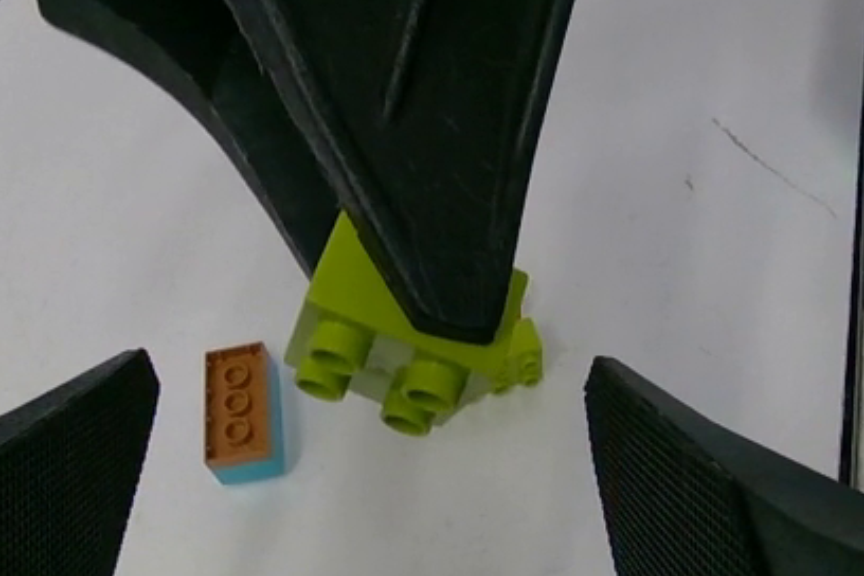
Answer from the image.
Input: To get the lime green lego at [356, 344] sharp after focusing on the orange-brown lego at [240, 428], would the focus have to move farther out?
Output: no
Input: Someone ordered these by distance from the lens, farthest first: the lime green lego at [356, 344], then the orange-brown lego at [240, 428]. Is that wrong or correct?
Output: wrong
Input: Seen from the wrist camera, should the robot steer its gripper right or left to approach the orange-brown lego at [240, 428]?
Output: left
